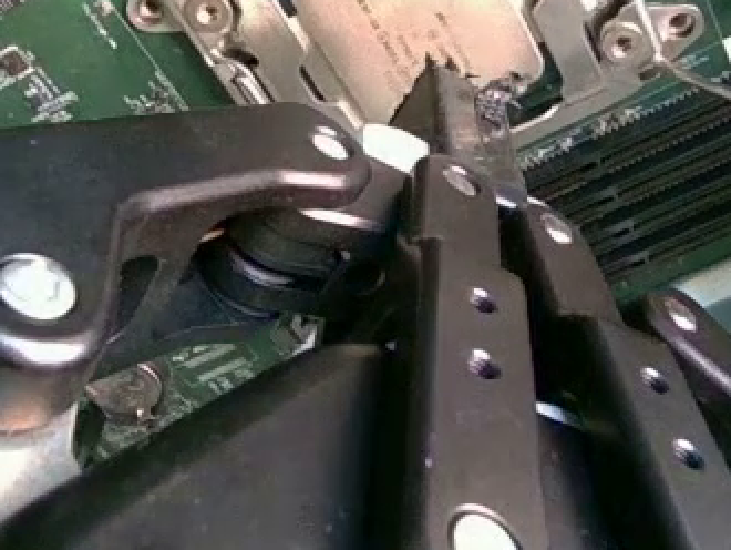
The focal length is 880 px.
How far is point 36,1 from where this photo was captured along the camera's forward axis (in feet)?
0.574

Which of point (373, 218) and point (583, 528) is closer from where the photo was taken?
point (583, 528)

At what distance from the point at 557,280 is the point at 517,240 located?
11 millimetres

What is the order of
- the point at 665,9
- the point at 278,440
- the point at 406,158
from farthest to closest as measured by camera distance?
the point at 665,9, the point at 406,158, the point at 278,440

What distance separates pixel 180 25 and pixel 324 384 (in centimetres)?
11.8

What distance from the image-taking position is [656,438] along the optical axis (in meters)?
0.084

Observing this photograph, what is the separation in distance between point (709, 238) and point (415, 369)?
15.0cm

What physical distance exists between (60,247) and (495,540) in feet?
0.140

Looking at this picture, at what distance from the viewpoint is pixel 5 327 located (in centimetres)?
6.7

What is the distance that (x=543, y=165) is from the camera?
0.644ft

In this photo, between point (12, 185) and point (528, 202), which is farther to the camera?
point (528, 202)

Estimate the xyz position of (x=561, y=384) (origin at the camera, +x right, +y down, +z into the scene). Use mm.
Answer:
(22, 12, 100)

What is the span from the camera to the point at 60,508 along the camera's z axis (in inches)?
2.43

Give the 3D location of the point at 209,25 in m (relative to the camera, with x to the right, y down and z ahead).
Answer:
(-0.031, -0.050, 0.171)

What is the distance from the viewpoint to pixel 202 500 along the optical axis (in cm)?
6.6

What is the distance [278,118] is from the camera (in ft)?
0.360

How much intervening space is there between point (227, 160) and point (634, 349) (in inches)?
1.96

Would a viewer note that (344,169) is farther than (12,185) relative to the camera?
Yes

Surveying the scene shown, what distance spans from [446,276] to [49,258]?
0.040 metres

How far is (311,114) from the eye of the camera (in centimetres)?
11.5

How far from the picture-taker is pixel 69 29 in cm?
17.9

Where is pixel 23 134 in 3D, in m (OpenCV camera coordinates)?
(-0.033, -0.014, 0.085)

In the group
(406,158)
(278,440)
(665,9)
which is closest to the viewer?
(278,440)
